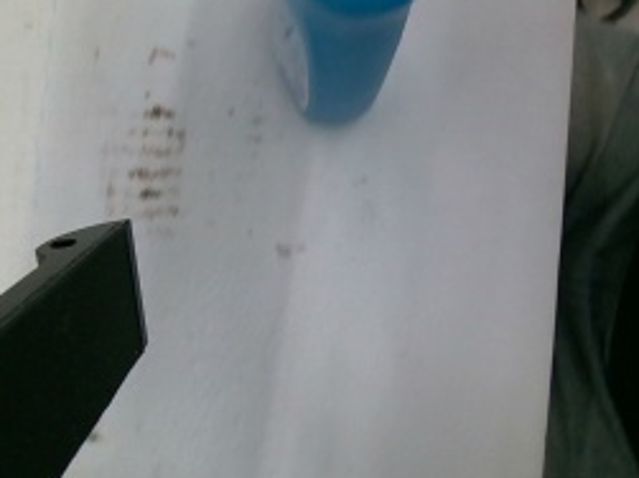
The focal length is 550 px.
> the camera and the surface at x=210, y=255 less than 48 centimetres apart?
Yep.
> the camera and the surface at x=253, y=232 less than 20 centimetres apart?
Nope.
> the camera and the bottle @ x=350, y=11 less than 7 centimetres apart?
Nope.
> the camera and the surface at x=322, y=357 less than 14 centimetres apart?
Nope.
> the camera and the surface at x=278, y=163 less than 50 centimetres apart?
Yep.
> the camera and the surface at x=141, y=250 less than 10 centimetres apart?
Nope.
